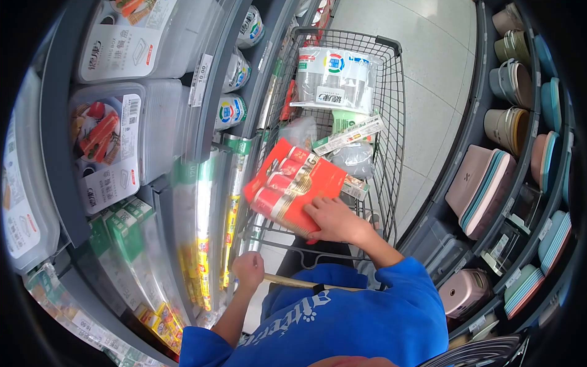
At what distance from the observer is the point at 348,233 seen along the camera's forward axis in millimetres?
389

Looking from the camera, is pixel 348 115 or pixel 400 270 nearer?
pixel 400 270

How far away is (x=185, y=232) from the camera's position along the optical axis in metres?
0.510

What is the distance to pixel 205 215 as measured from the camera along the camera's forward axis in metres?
0.536

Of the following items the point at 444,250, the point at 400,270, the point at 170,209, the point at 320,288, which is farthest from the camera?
the point at 444,250

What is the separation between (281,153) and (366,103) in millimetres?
417

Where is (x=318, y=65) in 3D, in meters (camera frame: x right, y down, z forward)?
(0.096, -0.453, 0.624)

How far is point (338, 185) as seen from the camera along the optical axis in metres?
0.604

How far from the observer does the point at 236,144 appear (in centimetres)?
67.1

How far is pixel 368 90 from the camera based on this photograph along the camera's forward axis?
67.3cm

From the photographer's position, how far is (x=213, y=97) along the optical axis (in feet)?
1.051

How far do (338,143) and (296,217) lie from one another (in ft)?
1.307

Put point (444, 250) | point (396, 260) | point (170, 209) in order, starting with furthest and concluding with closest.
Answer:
point (444, 250), point (170, 209), point (396, 260)

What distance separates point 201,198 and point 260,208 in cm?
17.8

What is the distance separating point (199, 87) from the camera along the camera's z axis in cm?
28.4

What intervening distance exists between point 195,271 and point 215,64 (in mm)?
712

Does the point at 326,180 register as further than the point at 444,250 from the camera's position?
No

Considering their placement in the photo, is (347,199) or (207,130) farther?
(347,199)

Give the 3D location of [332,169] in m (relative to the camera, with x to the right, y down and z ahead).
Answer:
(0.132, -0.049, 0.633)

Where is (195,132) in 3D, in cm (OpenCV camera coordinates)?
(-20.0, -10.5, 34.2)

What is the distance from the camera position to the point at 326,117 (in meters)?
0.843

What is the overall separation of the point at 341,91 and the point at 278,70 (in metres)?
0.288

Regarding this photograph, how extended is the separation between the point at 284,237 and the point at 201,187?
4.813 feet
